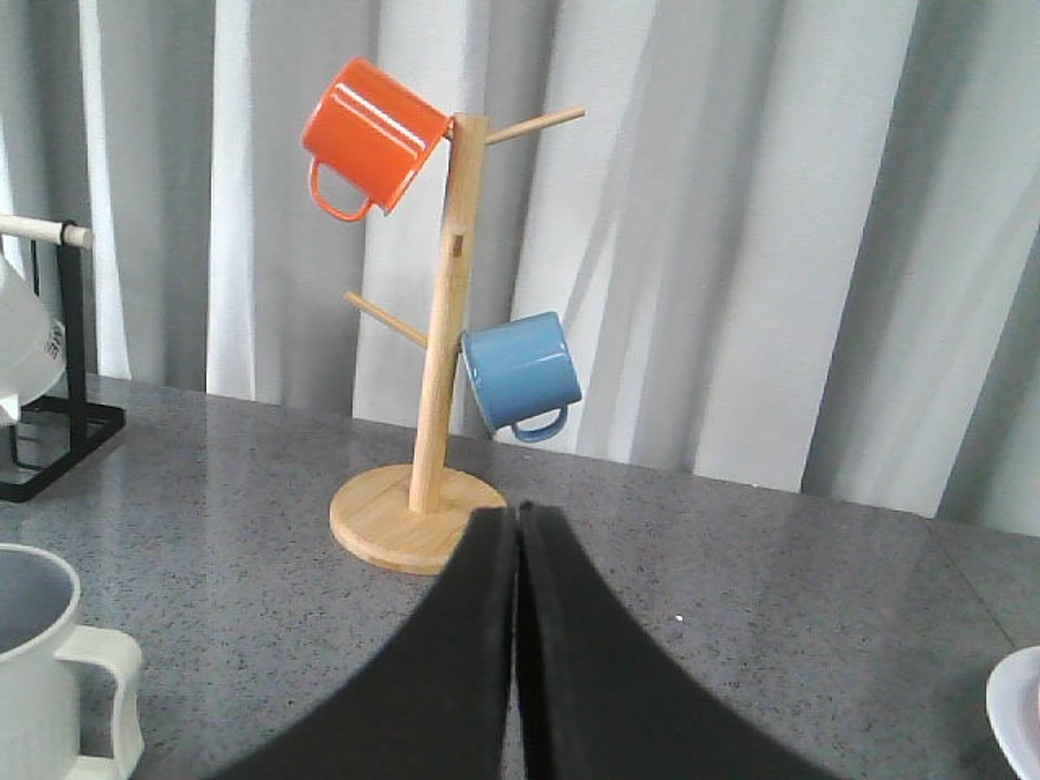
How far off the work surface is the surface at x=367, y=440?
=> 0.000 m
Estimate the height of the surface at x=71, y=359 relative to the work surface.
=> 0.076 m
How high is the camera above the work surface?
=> 0.325 m
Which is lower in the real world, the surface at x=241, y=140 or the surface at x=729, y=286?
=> the surface at x=729, y=286
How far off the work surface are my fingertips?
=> 0.253 m
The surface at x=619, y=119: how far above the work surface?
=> 0.289 m
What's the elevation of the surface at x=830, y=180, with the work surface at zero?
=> 0.268 m
